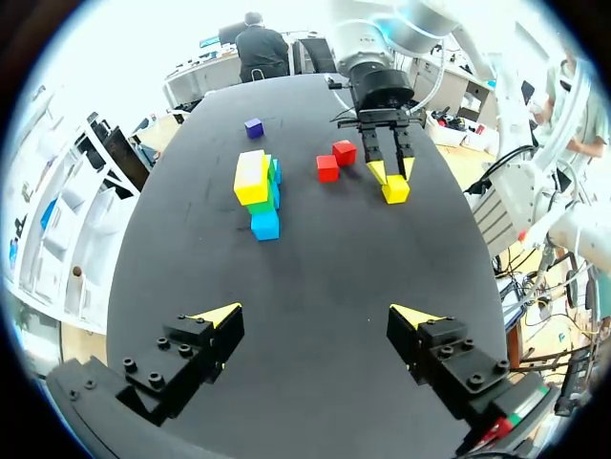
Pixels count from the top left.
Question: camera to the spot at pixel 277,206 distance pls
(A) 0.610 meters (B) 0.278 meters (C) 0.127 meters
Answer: B

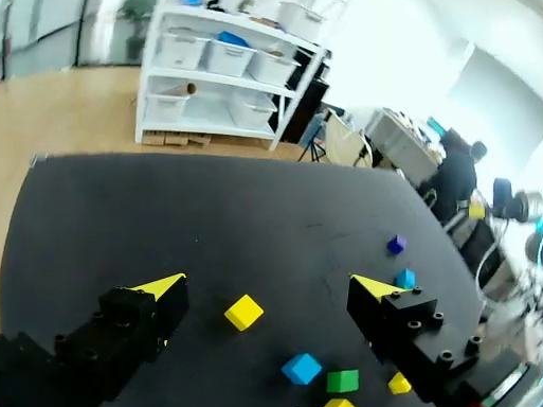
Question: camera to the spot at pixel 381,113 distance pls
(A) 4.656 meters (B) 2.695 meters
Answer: B

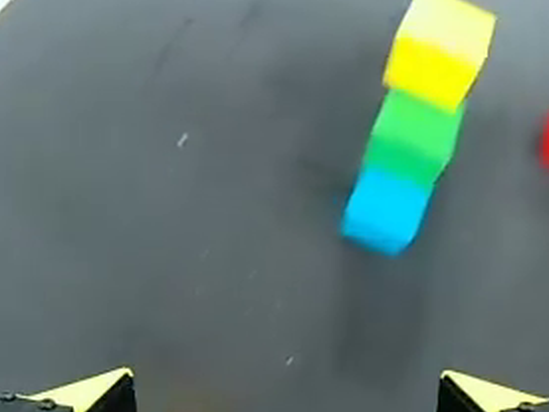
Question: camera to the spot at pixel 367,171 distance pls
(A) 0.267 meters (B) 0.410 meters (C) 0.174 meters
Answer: C

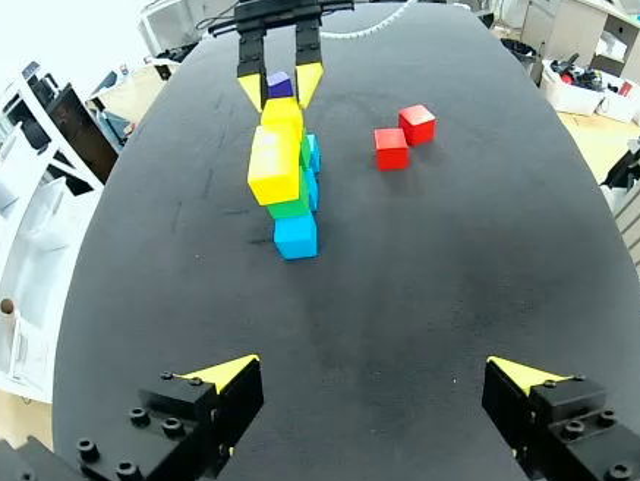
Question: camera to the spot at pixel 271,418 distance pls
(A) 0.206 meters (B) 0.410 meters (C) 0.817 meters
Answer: A

